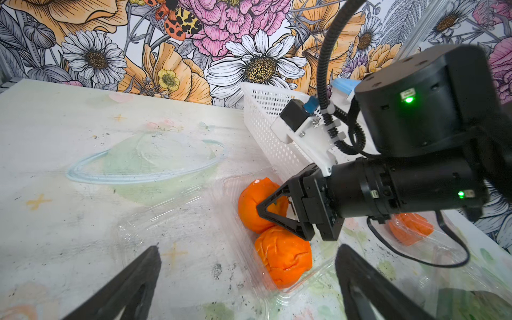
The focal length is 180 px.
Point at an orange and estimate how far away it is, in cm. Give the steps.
Pixel: (283, 250)
Endpoints: (265, 265), (308, 241)
Apparent size = sqrt((308 - 265)^2 + (265 - 241)^2) = 49 px
Actual size ≈ 5.8 cm
Depth = focal length * actual size / apparent size = 180 * 5.8 / 49 = 21.3 cm
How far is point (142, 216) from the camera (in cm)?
24.5
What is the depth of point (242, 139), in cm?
45.8
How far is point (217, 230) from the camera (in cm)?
26.1
